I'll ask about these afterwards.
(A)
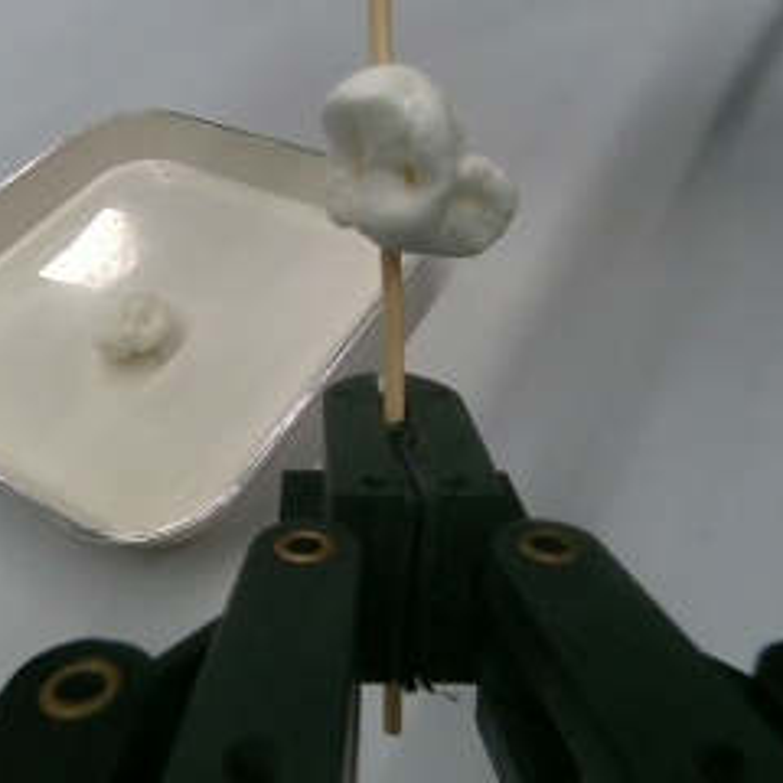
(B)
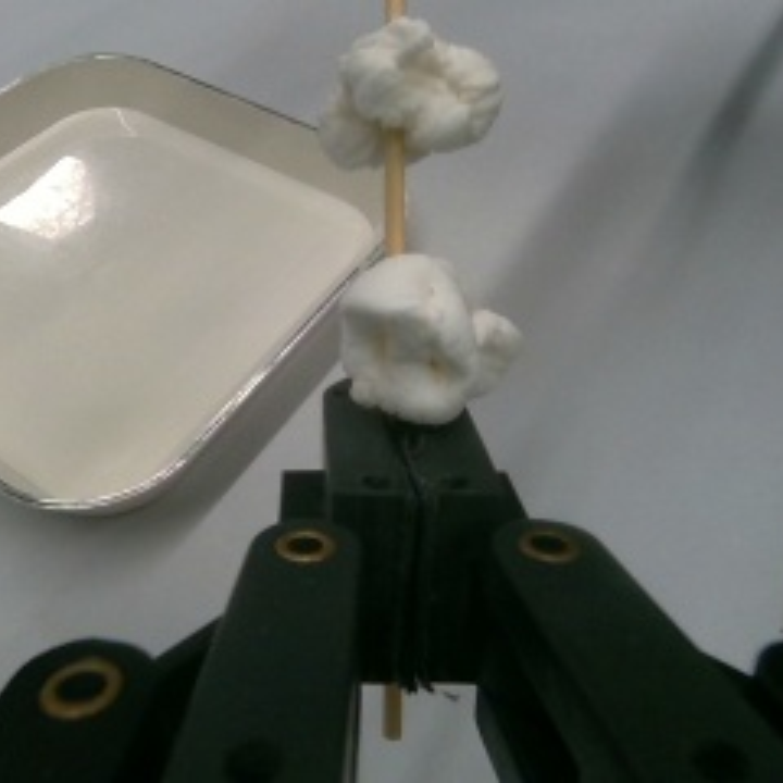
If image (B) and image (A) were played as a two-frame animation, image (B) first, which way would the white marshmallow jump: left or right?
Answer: left
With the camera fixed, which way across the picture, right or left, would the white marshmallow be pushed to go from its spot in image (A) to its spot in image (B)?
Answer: right
